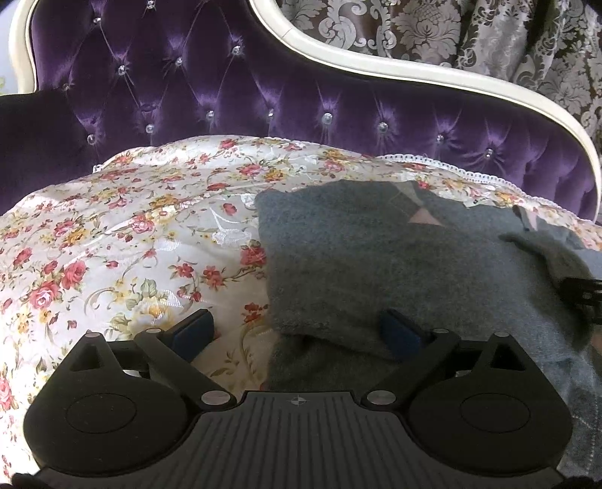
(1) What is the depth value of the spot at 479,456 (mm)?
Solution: Looks like 35 mm.
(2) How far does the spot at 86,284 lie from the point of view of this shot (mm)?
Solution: Maybe 147 mm.
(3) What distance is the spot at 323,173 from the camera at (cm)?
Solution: About 30.2 cm.
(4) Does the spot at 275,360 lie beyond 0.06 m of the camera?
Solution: yes
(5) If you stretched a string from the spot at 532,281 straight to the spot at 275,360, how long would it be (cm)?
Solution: Around 20.5 cm.
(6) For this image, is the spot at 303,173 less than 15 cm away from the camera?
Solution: no
